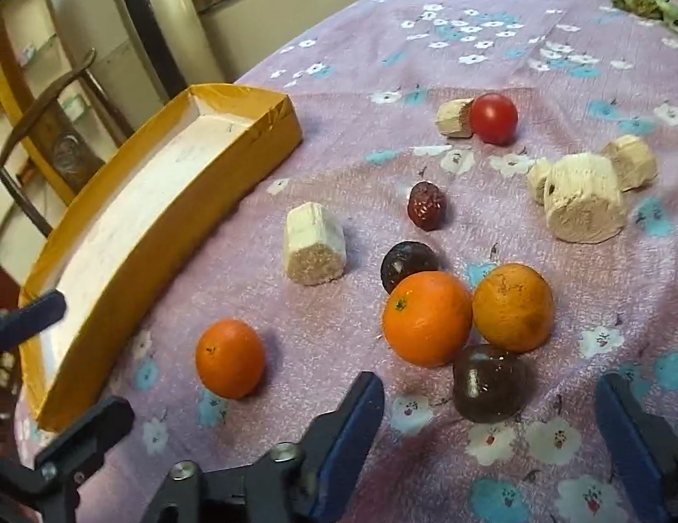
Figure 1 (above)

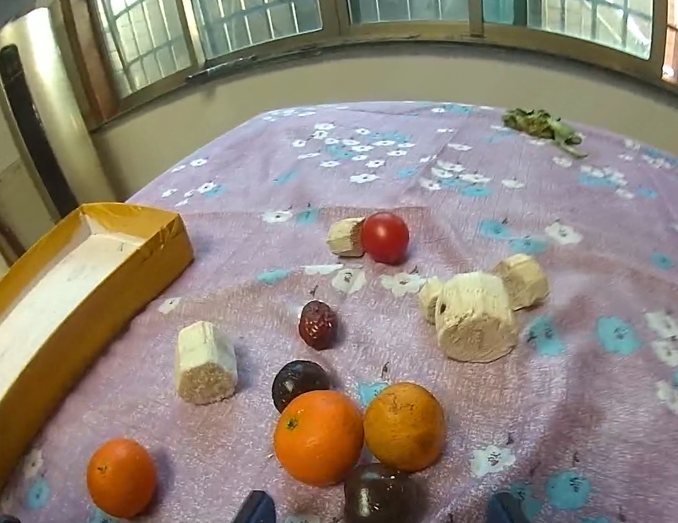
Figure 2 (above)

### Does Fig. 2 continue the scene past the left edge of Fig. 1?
no

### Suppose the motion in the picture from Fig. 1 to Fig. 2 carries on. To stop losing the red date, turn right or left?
left

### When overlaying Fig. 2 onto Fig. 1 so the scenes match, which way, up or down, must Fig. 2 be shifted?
up

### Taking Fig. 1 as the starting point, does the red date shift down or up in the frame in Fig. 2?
down

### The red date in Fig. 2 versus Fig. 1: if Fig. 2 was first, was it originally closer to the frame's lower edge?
yes

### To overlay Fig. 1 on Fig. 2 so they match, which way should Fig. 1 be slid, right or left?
left

